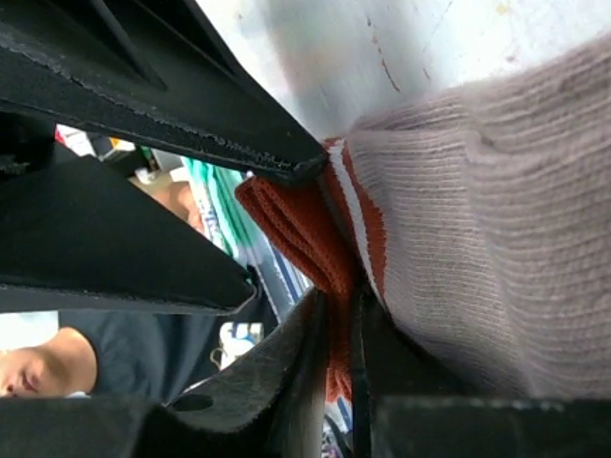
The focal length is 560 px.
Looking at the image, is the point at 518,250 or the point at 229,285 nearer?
the point at 518,250

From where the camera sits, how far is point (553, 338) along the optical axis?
63 mm

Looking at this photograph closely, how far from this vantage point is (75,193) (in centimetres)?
15.5

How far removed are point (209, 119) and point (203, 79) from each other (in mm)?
15

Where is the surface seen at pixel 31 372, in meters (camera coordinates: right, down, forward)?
(-0.531, 0.281, 1.130)

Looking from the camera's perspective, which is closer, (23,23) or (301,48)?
(23,23)

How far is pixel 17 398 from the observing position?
37 mm

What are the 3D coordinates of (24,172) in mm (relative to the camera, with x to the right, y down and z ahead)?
(-74, -15, 155)

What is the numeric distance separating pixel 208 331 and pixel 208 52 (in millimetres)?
1152

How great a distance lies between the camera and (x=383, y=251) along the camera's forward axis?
0.108 m

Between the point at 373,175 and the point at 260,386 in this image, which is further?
the point at 373,175

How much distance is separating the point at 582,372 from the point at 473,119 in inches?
1.29

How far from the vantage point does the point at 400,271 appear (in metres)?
0.102

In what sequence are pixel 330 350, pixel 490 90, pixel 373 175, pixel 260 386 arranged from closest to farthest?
1. pixel 490 90
2. pixel 260 386
3. pixel 373 175
4. pixel 330 350

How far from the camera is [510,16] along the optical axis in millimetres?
55

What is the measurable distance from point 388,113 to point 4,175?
110 mm

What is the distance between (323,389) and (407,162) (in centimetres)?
6.3

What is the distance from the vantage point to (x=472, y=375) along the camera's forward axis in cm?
8.8

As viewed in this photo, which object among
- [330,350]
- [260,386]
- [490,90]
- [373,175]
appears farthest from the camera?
[330,350]

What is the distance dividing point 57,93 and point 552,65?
0.275ft

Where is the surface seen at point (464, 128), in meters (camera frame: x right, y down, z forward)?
(0.020, -0.013, 0.069)

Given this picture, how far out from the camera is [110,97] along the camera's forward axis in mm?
103

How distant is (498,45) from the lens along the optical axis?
0.058m
